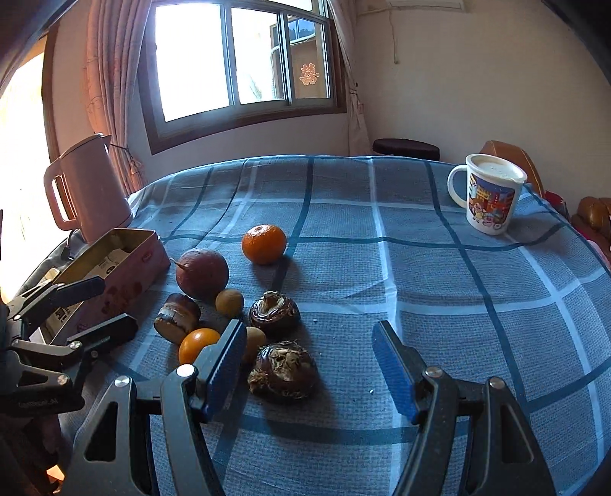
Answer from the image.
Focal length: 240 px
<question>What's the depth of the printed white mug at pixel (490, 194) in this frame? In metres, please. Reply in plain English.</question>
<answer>I'd say 0.23 m.</answer>
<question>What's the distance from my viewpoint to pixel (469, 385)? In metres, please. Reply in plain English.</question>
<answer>It's about 0.07 m away.</answer>
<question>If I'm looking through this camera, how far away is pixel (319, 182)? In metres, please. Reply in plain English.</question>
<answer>Close to 0.37 m.</answer>
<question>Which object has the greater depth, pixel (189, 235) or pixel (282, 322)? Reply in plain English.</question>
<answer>Pixel (189, 235) lies farther out.</answer>
